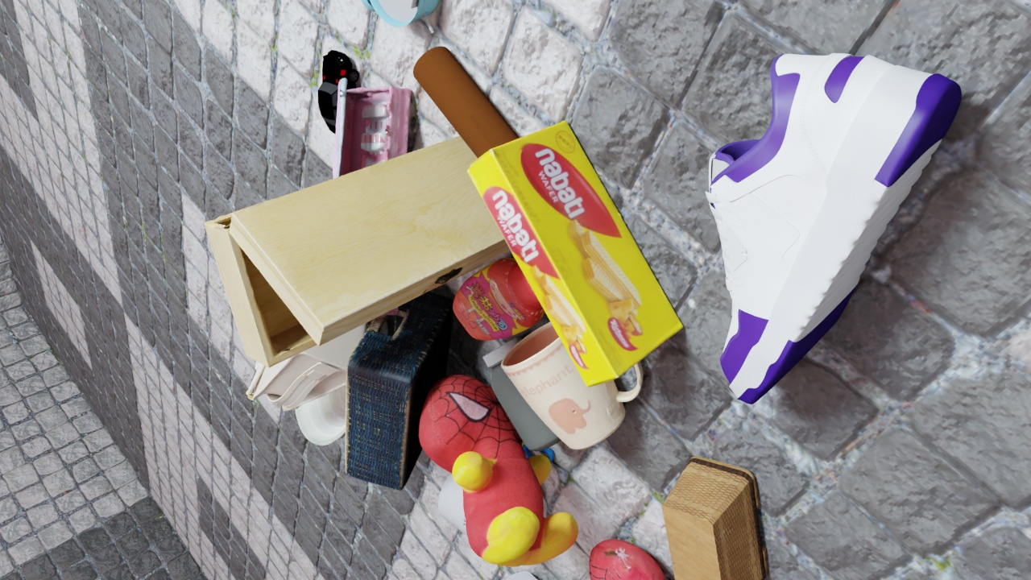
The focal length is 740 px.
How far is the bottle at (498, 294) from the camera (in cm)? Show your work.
Opposite edges: (460, 323), (529, 285)
Real size ≈ 7.6 cm
Size in pixels = sqrt((529 - 460)^2 + (323 - 285)^2) = 79 px
Distance = focal length * real size / size in pixels = 740 * 7.6 / 79 = 71.2 cm
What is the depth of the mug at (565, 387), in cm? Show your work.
Opposite edges: (531, 332), (620, 426)
Real size ≈ 11.7 cm
Size in pixels = sqrt((620 - 531)^2 + (426 - 332)^2) = 129 px
Distance = focal length * real size / size in pixels = 740 * 11.7 / 129 = 67.1 cm
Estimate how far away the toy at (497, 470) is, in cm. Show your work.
Opposite edges: (446, 376), (539, 563)
Real size ≈ 21.3 cm
Size in pixels = sqrt((539 - 446)^2 + (563 - 376)^2) = 209 px
Distance = focal length * real size / size in pixels = 740 * 21.3 / 209 = 75.4 cm
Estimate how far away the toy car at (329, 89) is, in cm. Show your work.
Opposite edges: (344, 53), (331, 132)
Real size ≈ 8.6 cm
Size in pixels = sqrt((344 - 331)^2 + (132 - 53)^2) = 80 px
Distance = focal length * real size / size in pixels = 740 * 8.6 / 80 = 79.5 cm
